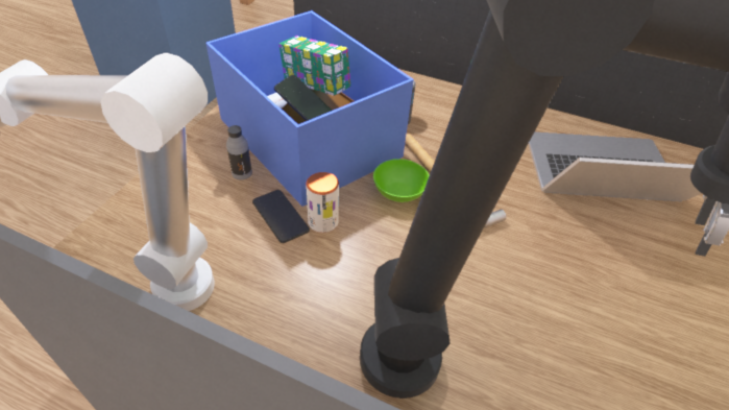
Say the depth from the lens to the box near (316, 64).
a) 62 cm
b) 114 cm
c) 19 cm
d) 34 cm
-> b
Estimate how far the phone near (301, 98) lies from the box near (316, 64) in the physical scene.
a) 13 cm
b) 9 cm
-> b
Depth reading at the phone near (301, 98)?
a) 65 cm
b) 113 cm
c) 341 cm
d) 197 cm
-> b
